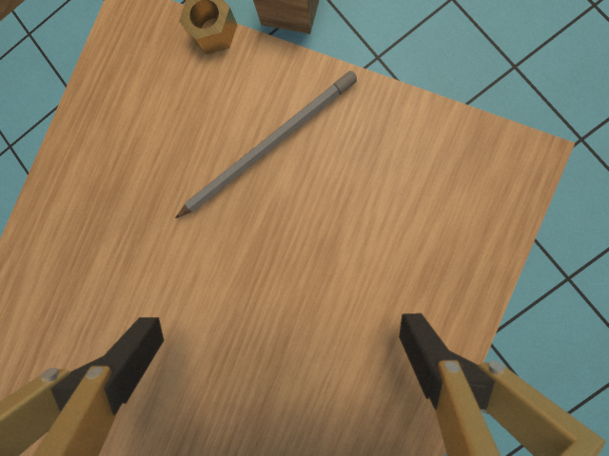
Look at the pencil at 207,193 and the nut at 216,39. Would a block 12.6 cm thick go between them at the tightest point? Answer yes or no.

No.

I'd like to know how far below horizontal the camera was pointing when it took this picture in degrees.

84°.

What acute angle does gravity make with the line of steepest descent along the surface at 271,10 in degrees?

0°.

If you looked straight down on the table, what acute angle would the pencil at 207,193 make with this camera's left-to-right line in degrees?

38°.

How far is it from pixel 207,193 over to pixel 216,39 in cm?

8.6 cm.

